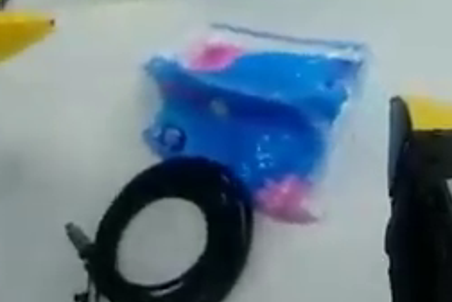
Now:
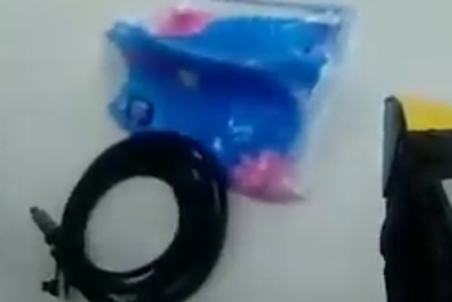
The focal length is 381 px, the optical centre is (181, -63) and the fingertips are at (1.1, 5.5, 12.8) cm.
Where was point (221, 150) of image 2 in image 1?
[247, 175]
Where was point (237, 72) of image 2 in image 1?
[263, 104]
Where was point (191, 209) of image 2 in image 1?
[218, 228]
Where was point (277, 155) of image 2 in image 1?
[298, 180]
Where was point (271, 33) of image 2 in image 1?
[296, 68]
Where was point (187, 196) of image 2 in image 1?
[215, 216]
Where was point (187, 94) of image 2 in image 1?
[217, 123]
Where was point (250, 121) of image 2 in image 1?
[274, 149]
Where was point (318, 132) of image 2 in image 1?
[337, 160]
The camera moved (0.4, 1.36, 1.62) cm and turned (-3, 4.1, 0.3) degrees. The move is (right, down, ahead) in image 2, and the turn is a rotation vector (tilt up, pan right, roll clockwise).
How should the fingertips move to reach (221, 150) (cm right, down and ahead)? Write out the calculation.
Match in image 1: (247, 175)
Lens distortion: too large to triangulate
Estimated depth ≈ 17.0 cm
Right of the camera ≈ 2.0 cm
Down from the camera ≈ 10.7 cm
Offset = (right, down, depth) - fingertips = (2.0, 10.7, 17.0) - (1.1, 5.5, 12.8) = (0.9, 5.2, 4.2) cm
Between the fingers? no
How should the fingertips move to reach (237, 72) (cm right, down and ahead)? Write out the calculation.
Match in image 1: (263, 104)
Lens distortion: too large to triangulate
Estimated depth ≈ 17.7 cm
Right of the camera ≈ 2.7 cm
Down from the camera ≈ 6.6 cm
Offset = (right, down, depth) - fingertips = (2.7, 6.6, 17.7) - (1.1, 5.5, 12.8) = (1.6, 1.1, 4.9) cm
Between the fingers? no
